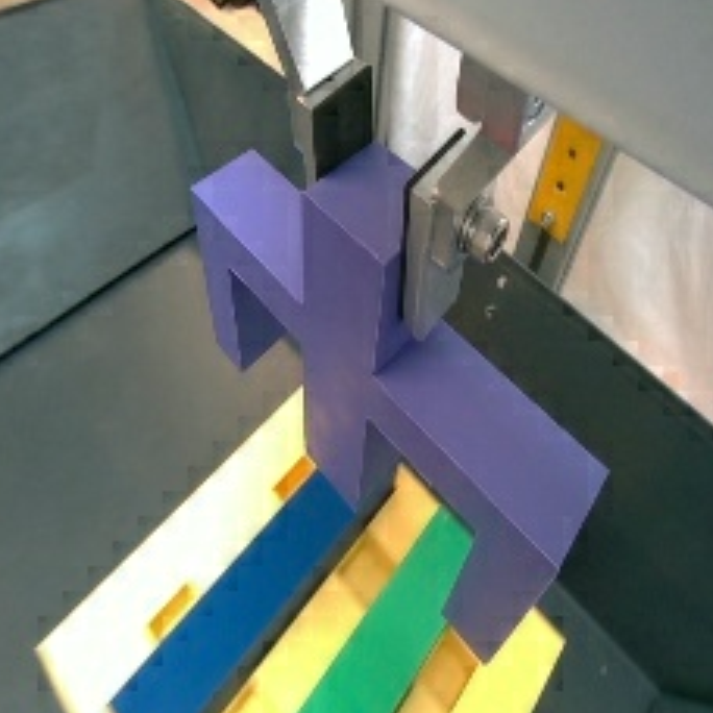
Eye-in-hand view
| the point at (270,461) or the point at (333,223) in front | The point at (333,223). |
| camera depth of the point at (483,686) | 29 centimetres. |
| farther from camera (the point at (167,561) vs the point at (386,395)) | The point at (167,561). |
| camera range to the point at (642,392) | 31 centimetres. |
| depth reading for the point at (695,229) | 37 centimetres. |
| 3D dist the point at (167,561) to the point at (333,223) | 25 centimetres. |
